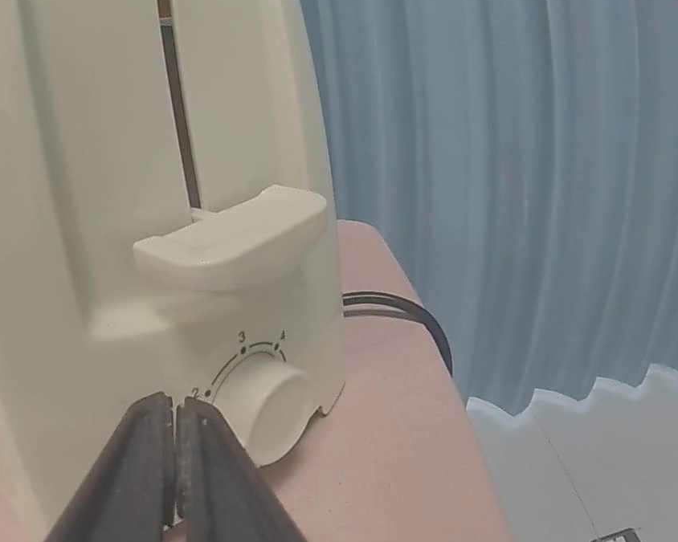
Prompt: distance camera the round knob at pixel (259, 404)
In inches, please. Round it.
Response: 4 in

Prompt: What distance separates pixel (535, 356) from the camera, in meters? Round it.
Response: 1.12 m

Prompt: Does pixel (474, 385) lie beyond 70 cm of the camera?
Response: Yes

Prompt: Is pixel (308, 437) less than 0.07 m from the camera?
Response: No

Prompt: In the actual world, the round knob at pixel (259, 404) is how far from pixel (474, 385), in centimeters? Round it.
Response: 116 cm

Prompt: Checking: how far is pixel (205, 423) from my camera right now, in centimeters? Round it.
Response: 8 cm

